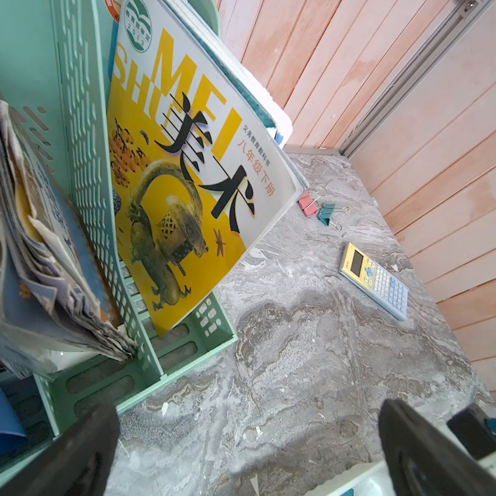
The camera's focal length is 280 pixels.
What up/down adjustment of the end effector, in its own frame, centers it on the mint-green file holder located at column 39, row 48? Answer in m. Up: 0.124 m
Could you work out how far sideways the hand needs to shift to line up with the mint-green file holder? Answer in m. Left: 0.165 m
Please tell me the depth of the mint-green file holder as seen from the camera. Answer in m. 0.219 m
